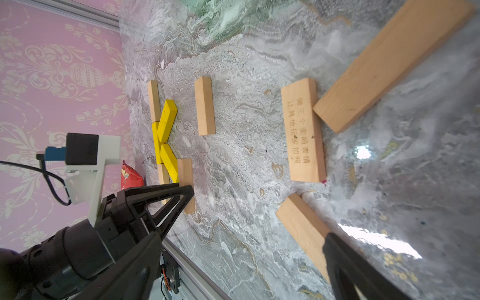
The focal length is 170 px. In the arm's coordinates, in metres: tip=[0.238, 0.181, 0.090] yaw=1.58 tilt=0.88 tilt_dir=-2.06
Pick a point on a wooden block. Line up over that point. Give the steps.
Wooden block: pixel (425, 21)
Where the gripper would land: (302, 206)
Gap right in the picture: about 0.064 m
Gap up in the picture: about 0.109 m
Picture right, in the arm's axes = (cos(yaw), sin(yaw)) = (cos(1.58), sin(1.58)) = (-0.009, 1.000)
Picture up, in the arm's axes = (-sin(yaw), cos(yaw)) = (-1.000, -0.009)
Move = gap right * picture right + gap up * picture up = 0.064 * (-0.009, 1.000) + 0.109 * (-1.000, -0.009) = (-0.110, 0.063) m
New position = tip + move = (0.238, 0.181) + (-0.110, 0.063) = (0.128, 0.244) m
Length of the move = sqrt((-0.110)^2 + 0.063^2) = 0.127 m
Already lined up (within 0.02 m)? 0.127 >= 0.02, so no
